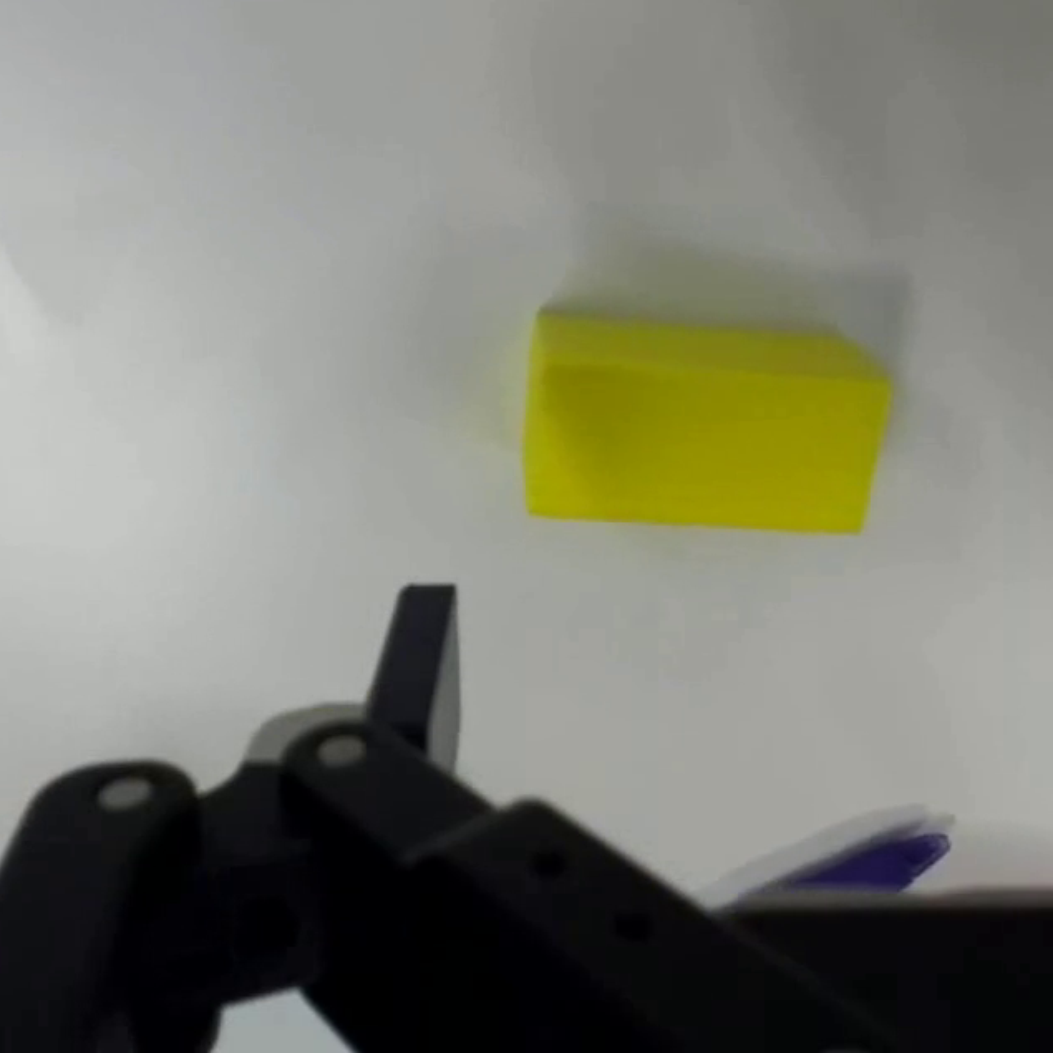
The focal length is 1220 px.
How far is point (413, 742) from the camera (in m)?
0.123
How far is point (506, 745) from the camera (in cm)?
25.7
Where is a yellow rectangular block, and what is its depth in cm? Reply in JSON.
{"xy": [695, 425], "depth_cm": 20.2}
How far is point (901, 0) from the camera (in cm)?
20.7
